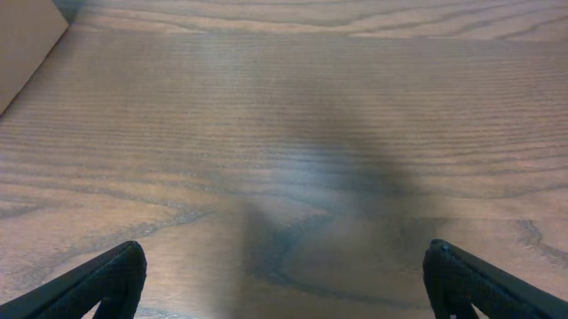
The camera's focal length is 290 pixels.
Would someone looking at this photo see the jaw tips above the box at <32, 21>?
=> No.
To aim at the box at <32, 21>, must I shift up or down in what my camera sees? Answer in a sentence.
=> Nudge it up.
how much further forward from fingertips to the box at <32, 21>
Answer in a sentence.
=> The box at <32, 21> is 7.8 inches ahead.
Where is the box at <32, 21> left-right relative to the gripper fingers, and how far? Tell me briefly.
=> Just about 8.5 inches to the left.
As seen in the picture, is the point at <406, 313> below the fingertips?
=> Yes.
